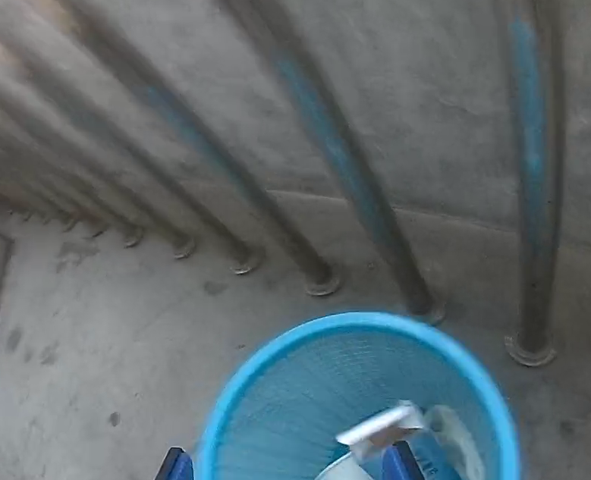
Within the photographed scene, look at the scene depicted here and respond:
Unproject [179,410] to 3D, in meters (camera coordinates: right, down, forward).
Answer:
(-0.173, 0.247, 0.640)

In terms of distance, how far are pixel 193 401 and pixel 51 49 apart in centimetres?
51.2

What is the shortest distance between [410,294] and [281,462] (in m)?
0.23

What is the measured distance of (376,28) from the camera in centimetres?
38.4

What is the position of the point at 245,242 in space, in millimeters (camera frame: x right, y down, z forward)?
(-78, 3, 727)

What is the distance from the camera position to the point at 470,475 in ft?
1.20

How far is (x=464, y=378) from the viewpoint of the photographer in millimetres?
287

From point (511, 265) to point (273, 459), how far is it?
0.36 metres

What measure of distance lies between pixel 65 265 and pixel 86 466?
49.4cm

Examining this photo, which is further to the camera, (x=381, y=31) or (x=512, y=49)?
(x=381, y=31)

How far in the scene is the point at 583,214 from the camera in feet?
1.47

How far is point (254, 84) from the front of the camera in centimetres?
53.1

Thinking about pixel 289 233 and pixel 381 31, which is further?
pixel 289 233

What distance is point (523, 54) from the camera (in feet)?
0.62

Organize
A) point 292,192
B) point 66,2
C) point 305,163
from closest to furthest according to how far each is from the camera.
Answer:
point 66,2 < point 305,163 < point 292,192

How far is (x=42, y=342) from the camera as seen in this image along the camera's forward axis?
89.5 centimetres

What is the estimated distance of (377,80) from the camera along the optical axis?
445mm

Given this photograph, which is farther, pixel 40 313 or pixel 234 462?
pixel 40 313

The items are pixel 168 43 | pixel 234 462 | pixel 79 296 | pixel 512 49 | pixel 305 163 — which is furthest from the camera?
pixel 79 296

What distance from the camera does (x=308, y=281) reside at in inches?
25.45

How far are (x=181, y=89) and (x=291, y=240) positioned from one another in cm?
25.3

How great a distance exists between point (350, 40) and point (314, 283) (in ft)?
1.12

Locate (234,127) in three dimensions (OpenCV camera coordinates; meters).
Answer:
(-0.083, -0.158, 0.633)
